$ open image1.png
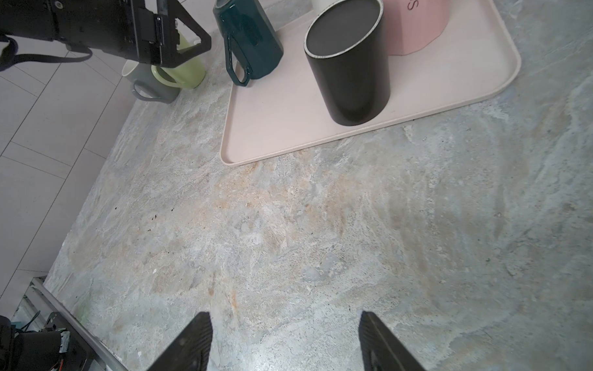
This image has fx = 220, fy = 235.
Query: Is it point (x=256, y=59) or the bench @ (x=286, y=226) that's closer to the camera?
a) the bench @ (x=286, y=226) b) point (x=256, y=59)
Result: a
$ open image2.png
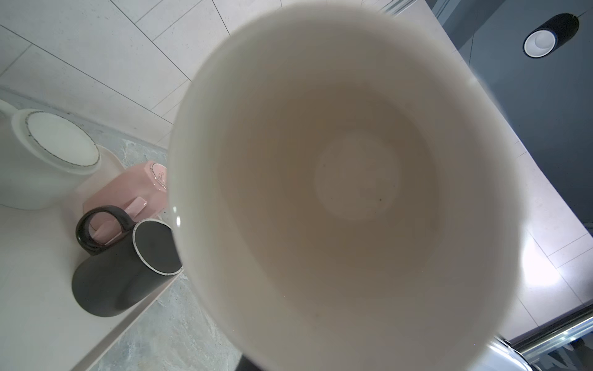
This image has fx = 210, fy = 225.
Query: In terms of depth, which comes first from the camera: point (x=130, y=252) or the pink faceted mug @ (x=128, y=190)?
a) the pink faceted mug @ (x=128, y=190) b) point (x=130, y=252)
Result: b
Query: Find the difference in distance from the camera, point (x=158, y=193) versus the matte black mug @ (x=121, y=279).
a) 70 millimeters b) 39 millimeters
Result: a
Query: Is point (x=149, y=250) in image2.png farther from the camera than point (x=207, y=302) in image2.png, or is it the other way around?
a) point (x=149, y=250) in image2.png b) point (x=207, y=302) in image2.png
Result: a
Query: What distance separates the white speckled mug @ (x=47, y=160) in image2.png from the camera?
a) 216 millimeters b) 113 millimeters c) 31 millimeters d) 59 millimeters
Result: a
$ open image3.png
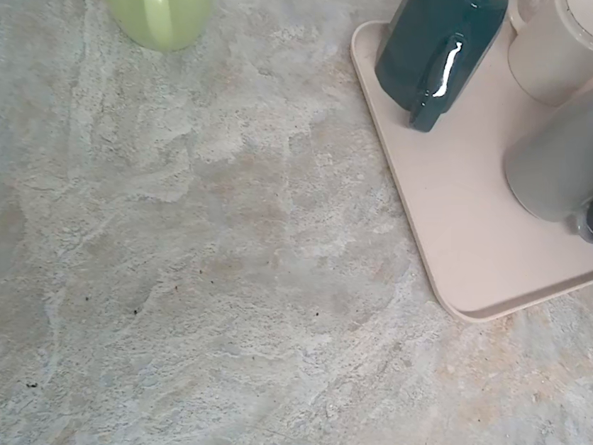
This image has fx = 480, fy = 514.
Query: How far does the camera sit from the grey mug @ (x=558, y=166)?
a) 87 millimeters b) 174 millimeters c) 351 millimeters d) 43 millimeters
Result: c
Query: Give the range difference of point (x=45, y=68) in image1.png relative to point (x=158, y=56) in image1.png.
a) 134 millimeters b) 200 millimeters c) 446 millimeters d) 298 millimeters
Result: d
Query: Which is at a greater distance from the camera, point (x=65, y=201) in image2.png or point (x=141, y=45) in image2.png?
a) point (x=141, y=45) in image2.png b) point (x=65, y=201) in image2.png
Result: a
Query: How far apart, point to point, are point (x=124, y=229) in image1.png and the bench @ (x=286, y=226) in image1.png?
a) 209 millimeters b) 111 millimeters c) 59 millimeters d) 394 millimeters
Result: d
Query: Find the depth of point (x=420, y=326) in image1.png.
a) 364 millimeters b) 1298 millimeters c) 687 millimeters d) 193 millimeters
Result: d
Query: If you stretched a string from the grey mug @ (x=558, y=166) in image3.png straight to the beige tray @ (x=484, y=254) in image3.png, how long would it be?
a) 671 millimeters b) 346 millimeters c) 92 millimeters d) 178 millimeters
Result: c
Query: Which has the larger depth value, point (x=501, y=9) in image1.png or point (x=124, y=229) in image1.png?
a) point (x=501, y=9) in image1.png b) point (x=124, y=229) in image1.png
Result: b
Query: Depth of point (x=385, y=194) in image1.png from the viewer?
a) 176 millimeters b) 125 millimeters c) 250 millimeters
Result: c
